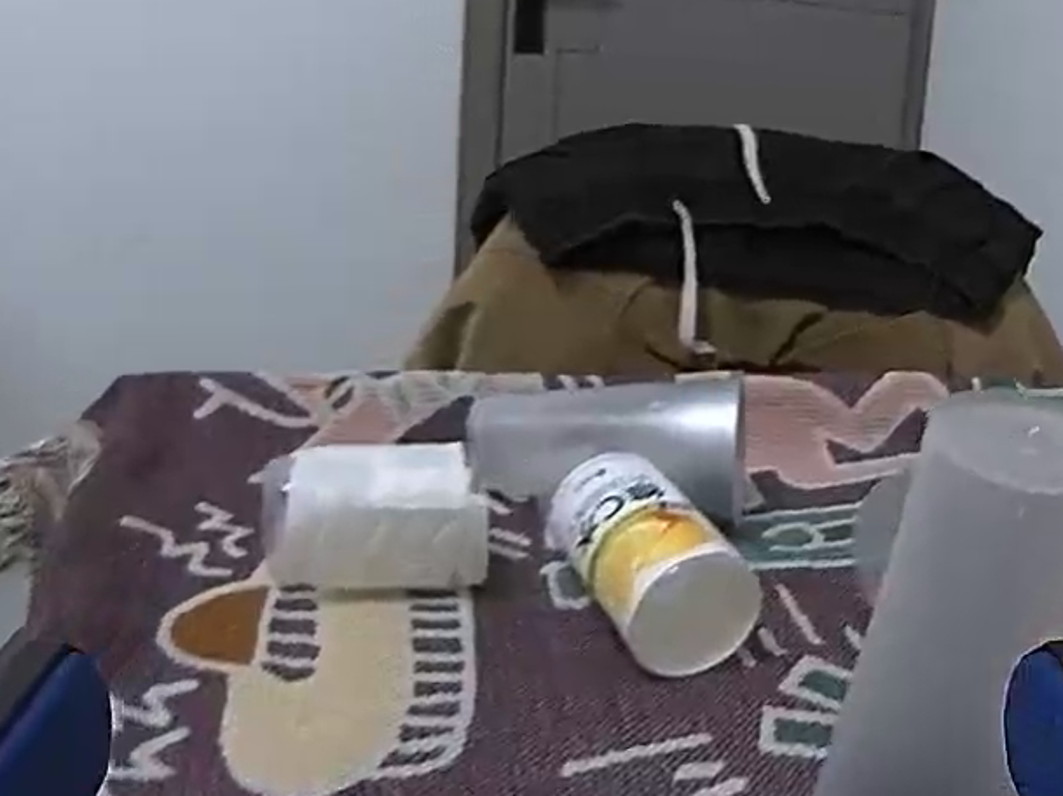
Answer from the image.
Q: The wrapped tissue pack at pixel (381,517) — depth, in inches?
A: Roughly 19.0 in
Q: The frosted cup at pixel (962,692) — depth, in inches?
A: Roughly 10.2 in
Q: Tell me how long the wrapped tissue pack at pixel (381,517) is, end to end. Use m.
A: Roughly 0.103 m
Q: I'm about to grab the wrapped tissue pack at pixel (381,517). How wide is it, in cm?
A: Roughly 7.2 cm
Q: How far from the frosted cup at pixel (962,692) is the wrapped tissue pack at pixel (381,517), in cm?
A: Roughly 29.1 cm
